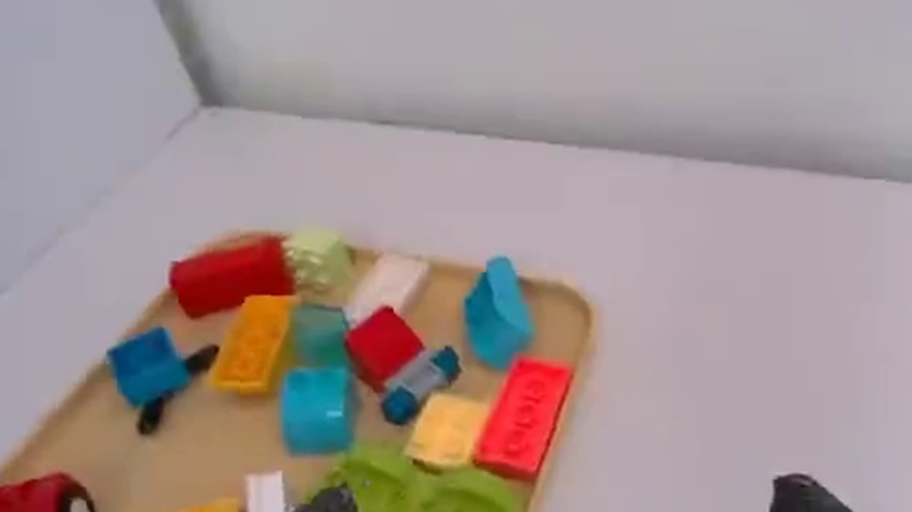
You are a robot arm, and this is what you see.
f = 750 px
### What does the pale yellow block at (448, 430) measure across, in centimetres?
3.2 centimeters

### How far from the camera would you say the flat red block at (523, 415) is, in centimetres?
38.0 centimeters

### What's the camera's distance to the white block at (262, 501), in centimetres?
31.8 centimeters

